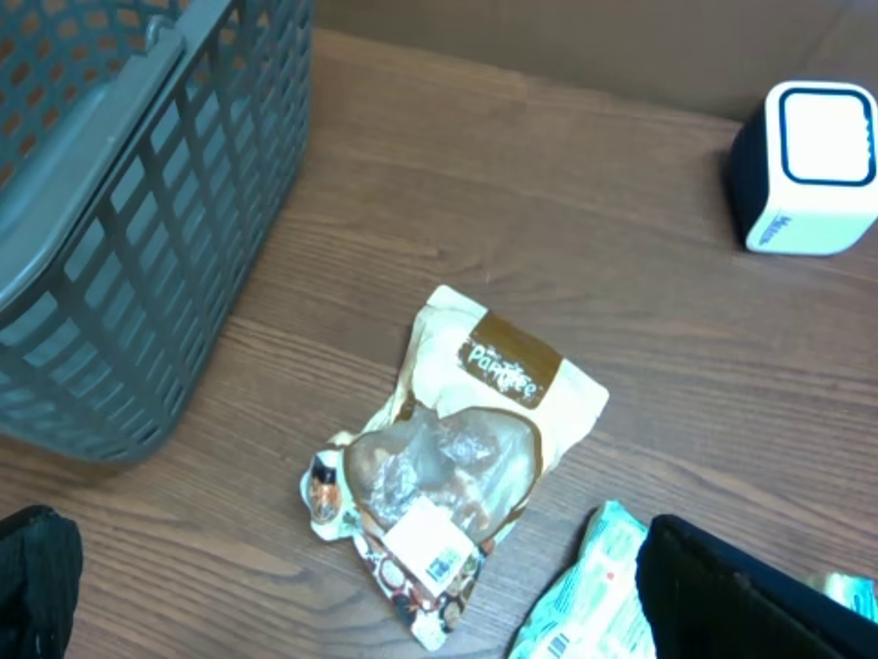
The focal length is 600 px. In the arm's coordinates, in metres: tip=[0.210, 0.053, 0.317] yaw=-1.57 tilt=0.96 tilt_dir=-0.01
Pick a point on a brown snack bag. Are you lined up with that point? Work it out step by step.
Brown snack bag: at (417, 486)
Going straight down, the gripper lands at: (346, 630)
Offset right in the picture ~ 0.046 m
Offset up in the picture ~ 0.084 m
Picture right, in the arm's axes = (cos(yaw), sin(yaw)) = (cos(-1.57), sin(-1.57)) = (0.001, -1.000)
Picture up, in the arm's axes = (-sin(yaw), cos(yaw)) = (1.000, 0.001)
Move = offset right * picture right + offset up * picture up = 0.046 * (0.001, -1.000) + 0.084 * (1.000, 0.001) = (0.084, -0.046) m
Goal = tip + move = (0.210, 0.053) + (0.084, -0.046) = (0.294, 0.007) m
Distance to move = sqrt(0.084**2 + (-0.046)**2) = 0.096 m
Lined up (within 0.02 m)? 0.096 >= 0.02, so no
